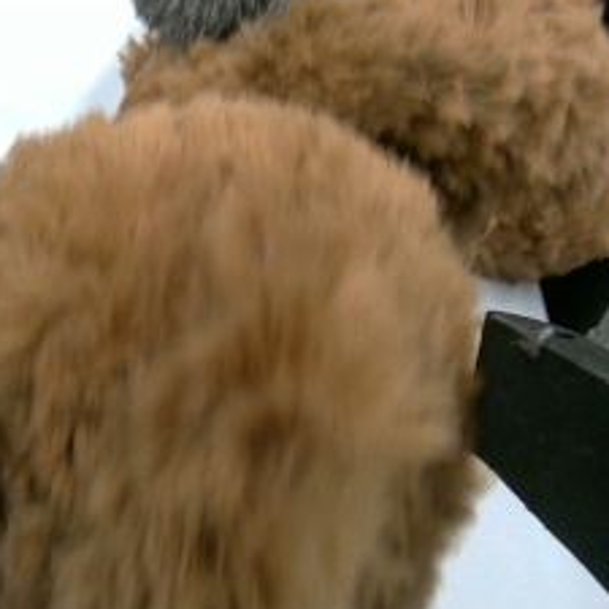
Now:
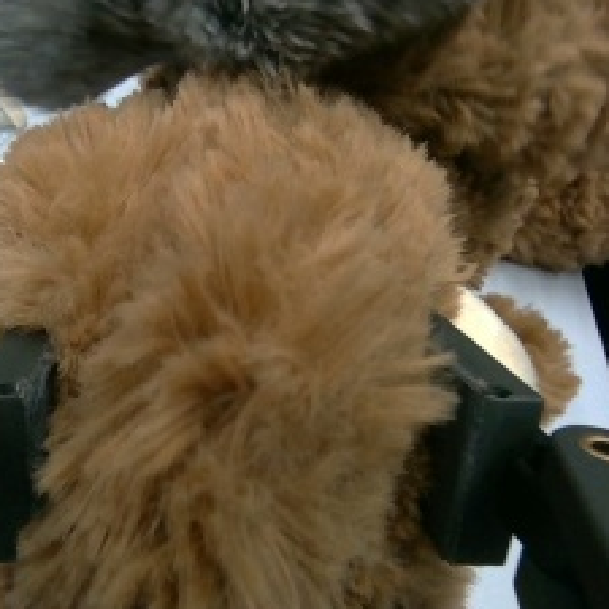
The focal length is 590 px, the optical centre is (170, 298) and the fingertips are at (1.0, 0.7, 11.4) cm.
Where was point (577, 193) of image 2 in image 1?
[536, 199]
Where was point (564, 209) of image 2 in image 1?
[523, 215]
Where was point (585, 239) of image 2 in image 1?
[545, 246]
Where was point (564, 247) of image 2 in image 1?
[524, 255]
